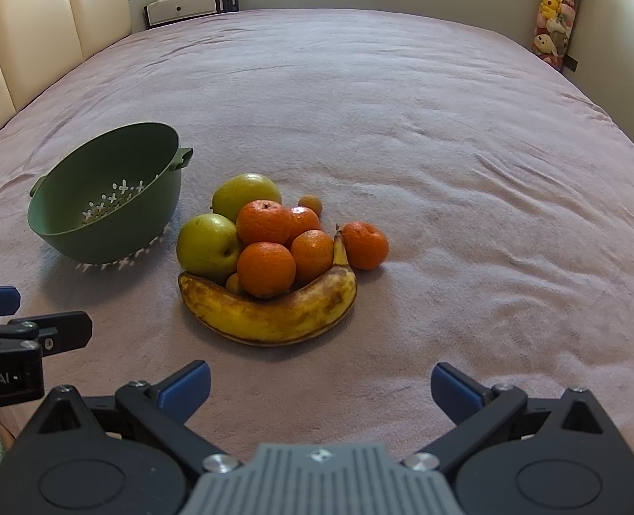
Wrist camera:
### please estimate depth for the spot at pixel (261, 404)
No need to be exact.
24 centimetres

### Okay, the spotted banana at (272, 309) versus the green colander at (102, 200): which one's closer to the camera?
The spotted banana

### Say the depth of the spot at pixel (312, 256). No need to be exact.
29 centimetres

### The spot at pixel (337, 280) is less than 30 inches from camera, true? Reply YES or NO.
YES

